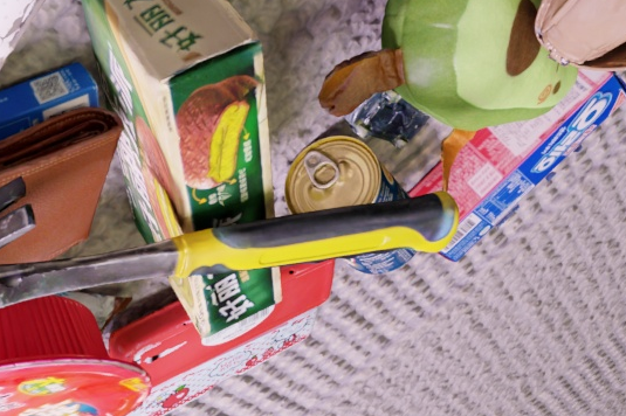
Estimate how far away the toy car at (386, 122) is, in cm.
79.7
